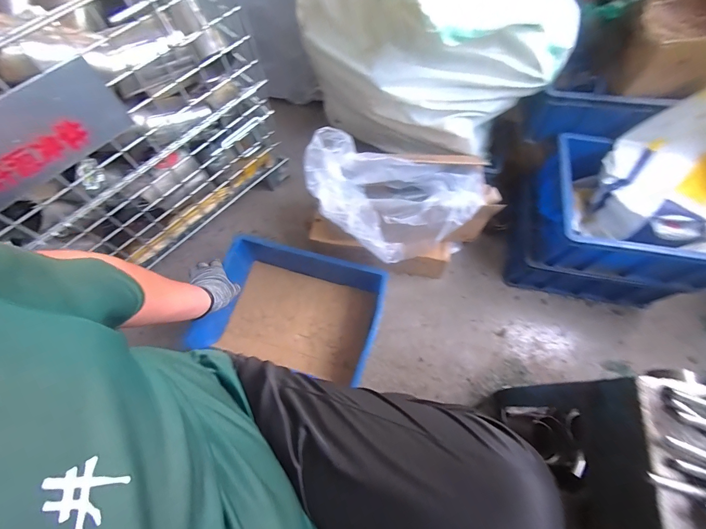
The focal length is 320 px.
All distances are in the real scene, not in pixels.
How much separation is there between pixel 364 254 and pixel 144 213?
530 millimetres

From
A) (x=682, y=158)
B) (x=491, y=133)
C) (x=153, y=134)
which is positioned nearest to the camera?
(x=153, y=134)

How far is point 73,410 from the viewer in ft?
0.573

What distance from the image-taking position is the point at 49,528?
0.151 m

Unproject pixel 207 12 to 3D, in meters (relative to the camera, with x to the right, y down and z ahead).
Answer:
(-0.269, -0.466, 0.598)

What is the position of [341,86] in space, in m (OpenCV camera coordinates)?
(-0.028, -0.431, 0.784)

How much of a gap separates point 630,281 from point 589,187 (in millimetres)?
251

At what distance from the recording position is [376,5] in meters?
0.643

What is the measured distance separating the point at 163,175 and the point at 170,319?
333 mm

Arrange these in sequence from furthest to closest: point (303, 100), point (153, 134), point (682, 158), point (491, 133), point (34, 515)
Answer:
1. point (303, 100)
2. point (491, 133)
3. point (682, 158)
4. point (153, 134)
5. point (34, 515)

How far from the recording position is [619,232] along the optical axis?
0.721 m

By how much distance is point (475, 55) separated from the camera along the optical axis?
2.036ft

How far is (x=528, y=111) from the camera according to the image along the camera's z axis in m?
0.847

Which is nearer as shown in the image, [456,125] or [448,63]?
[448,63]

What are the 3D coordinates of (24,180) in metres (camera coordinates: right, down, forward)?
(-0.500, -0.128, 0.493)

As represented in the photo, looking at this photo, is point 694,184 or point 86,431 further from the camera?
point 694,184

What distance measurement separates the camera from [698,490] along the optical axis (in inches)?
13.53

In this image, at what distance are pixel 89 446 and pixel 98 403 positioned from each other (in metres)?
0.022

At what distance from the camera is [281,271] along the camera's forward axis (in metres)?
0.927

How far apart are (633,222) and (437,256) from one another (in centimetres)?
41.7

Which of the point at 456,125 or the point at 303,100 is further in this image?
the point at 303,100

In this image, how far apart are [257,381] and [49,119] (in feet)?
1.595

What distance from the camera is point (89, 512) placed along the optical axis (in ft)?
0.548
